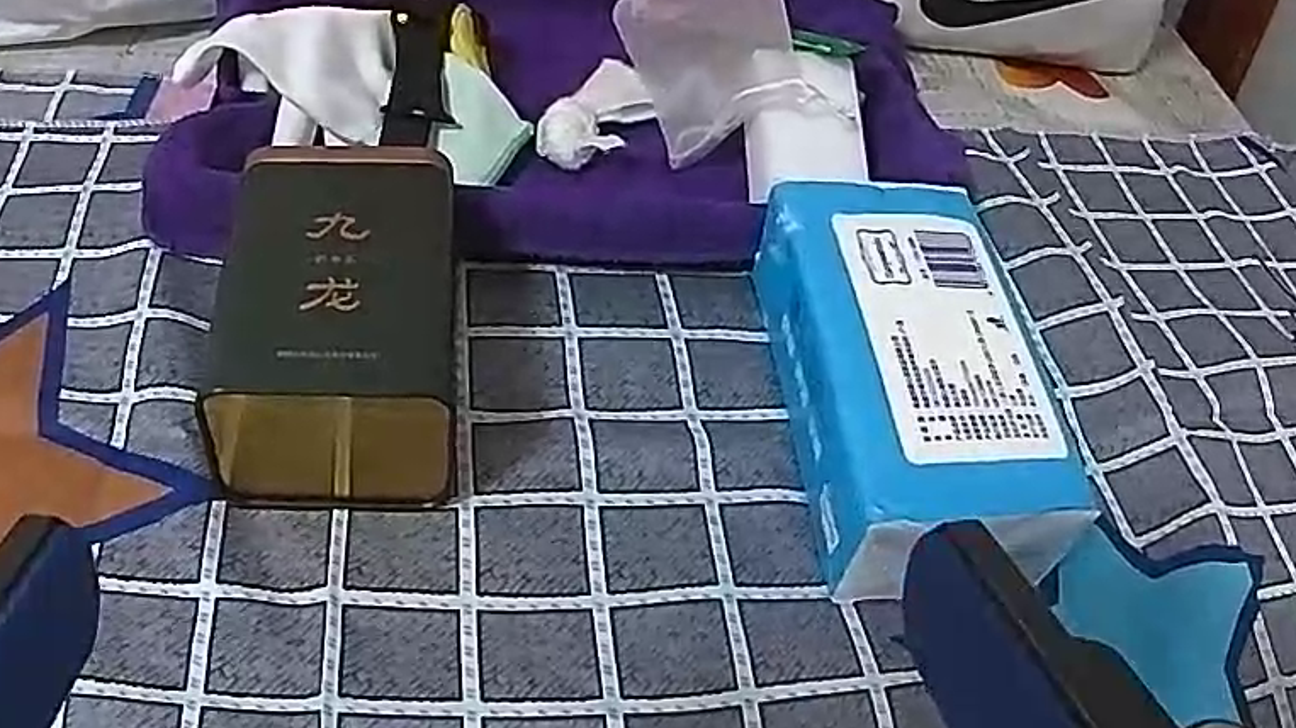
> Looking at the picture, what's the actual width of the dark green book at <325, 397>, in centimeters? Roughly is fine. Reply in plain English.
The dark green book at <325, 397> is roughly 8 centimeters across.
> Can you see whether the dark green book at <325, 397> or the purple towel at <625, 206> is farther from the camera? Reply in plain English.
Ranking the dark green book at <325, 397> and the purple towel at <625, 206> by depth, the farther comes out as the purple towel.
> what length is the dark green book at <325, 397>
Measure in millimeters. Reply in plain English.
The actual length of the dark green book at <325, 397> is close to 129 millimeters.
